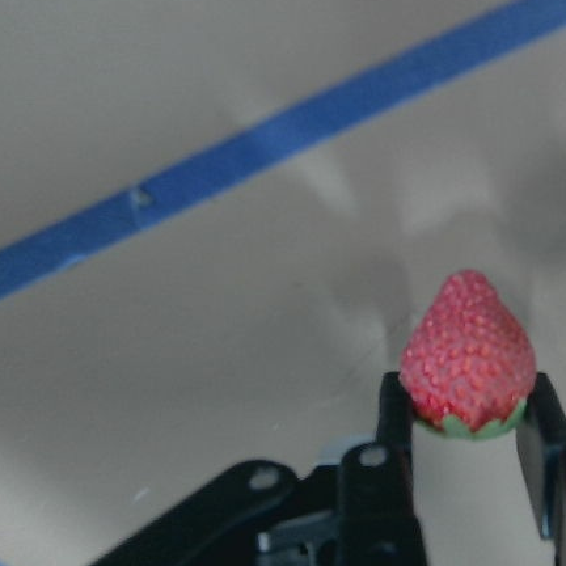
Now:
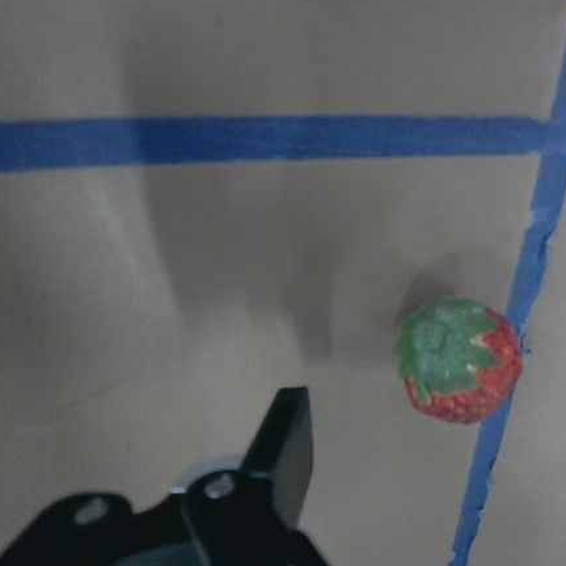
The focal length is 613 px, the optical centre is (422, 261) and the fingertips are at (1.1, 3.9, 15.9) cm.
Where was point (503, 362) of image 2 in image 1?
out of view
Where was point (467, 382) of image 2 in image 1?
out of view
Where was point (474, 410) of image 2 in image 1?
out of view
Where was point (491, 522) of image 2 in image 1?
out of view
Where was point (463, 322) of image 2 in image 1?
out of view
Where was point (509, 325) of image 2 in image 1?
out of view
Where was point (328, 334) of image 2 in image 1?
[541, 246]
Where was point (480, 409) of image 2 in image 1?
out of view
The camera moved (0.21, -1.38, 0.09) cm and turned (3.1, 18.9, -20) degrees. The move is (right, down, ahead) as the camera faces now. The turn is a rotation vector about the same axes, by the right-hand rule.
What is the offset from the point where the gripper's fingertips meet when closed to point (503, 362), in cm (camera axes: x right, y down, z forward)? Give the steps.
Same point in image 1: out of view, so can't triangulate
Depth ≈ 14.9 cm
Right of the camera = (x - centre x) × depth / focal length = (503 - 422) × 14.9 / 613 = 2.0 cm
Down from the camera = (y - centre y) × depth / focal length = (362 - 261) × 14.9 / 613 = 2.5 cm
Offset = (right, down, depth) - fingertips = (2.0, 2.5, 14.9) - (1.1, 3.9, 15.9) = (0.9, -1.4, -1.0) cm
Between the fingers? maybe
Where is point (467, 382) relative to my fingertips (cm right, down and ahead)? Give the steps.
Same point in image 1: out of view, so can't triangulate
Depth ≈ 14.5 cm
Right of the camera = (x - centre x) × depth / focal length = (467 - 422) × 14.5 / 613 = 1.1 cm
Down from the camera = (y - centre y) × depth / focal length = (382 - 261) × 14.5 / 613 = 2.9 cm
Offset = (right, down, depth) - fingertips = (1.1, 2.9, 14.5) - (1.1, 3.9, 15.9) = (0.0, -1.0, -1.4) cm
Between the fingers? maybe
